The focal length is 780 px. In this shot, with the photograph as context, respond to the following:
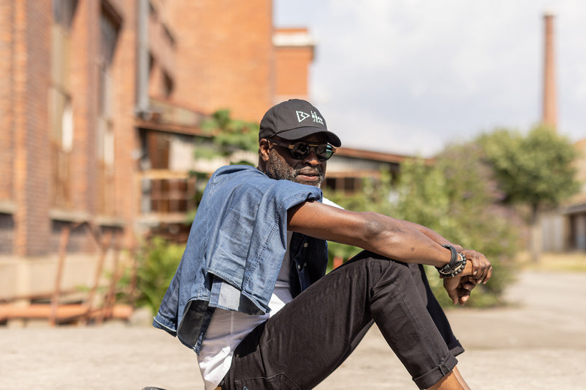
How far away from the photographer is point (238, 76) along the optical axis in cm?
2731

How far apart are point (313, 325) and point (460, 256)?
2.17 ft

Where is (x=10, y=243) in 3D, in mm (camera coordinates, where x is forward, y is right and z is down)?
(11125, -4035, 694)

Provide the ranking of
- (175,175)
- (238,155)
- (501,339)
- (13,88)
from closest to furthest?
1. (501,339)
2. (13,88)
3. (238,155)
4. (175,175)

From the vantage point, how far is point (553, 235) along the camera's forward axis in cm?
5743

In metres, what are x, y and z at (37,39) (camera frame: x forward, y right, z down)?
(11.93, -3.88, -2.36)

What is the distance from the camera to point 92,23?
1489 centimetres

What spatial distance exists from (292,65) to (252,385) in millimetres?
35002

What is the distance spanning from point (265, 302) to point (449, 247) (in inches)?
30.7

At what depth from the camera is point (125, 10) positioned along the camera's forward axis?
57.5ft

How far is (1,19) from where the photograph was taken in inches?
436

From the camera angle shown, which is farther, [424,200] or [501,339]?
[424,200]

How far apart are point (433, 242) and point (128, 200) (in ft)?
48.4

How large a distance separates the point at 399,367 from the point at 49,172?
843cm

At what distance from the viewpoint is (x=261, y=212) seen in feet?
9.53

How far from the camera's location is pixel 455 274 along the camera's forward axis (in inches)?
124

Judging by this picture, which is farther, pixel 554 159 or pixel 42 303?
pixel 554 159

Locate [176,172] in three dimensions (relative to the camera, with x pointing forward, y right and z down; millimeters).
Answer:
(17020, -2551, -481)

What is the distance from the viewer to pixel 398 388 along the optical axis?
15.3ft

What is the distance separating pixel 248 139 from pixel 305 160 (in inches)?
364

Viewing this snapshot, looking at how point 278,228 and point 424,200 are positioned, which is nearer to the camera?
point 278,228

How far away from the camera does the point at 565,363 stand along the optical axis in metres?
5.52

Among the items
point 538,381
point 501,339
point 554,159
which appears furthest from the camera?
point 554,159
